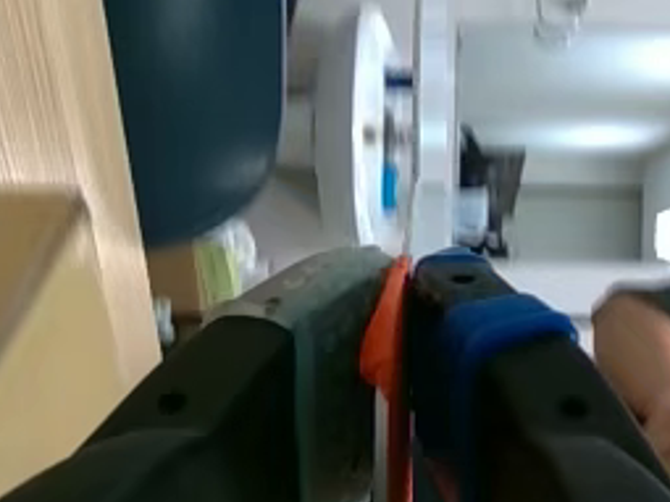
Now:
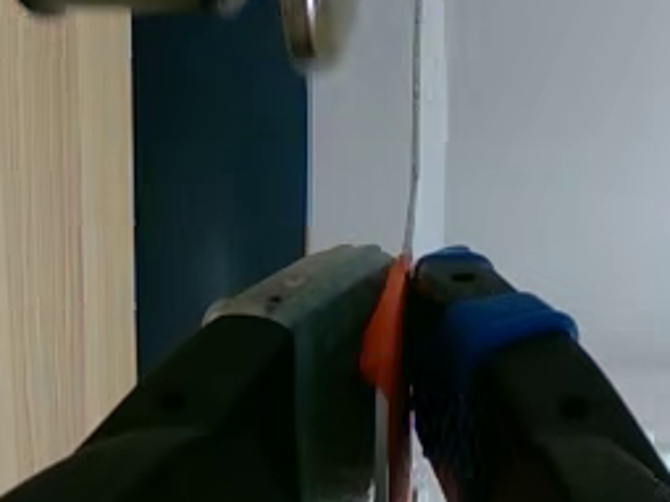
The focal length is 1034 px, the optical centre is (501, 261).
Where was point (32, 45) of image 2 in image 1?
out of view
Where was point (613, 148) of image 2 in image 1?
out of view
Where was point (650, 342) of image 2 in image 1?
out of view
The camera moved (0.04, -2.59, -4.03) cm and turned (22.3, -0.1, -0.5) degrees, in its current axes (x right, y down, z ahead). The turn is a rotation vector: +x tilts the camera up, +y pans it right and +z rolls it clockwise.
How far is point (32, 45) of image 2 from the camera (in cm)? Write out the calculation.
Match in image 1: out of view, so can't triangulate
Depth by eye ≈ 38.8 cm
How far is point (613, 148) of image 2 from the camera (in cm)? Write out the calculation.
Match in image 1: out of view, so can't triangulate
Depth by eye ≈ 180.8 cm
